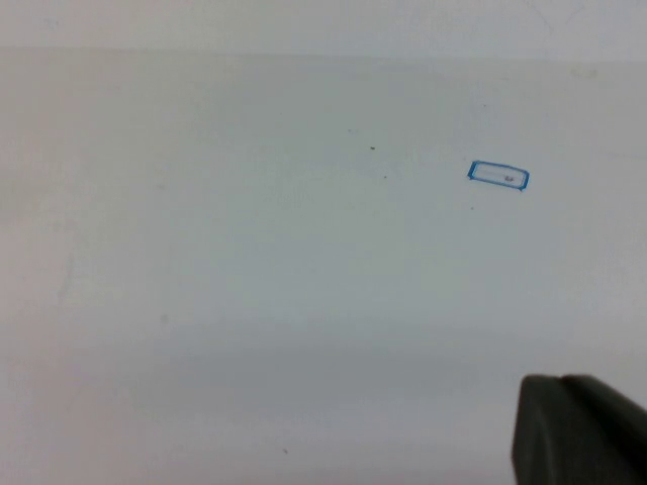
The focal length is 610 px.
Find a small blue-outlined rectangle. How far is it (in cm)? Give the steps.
Location: (497, 177)
Edges: (470, 167), (528, 181)
Apparent size = √((528 − 470)² + (181 − 167)²) = 60 px
Real size ≈ 3.7 cm
Depth = focal length × real size / apparent size = 610 × 3.7 / 60 = 37.6 cm
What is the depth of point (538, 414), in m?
0.099
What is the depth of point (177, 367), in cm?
28.1
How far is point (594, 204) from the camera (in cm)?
37.7
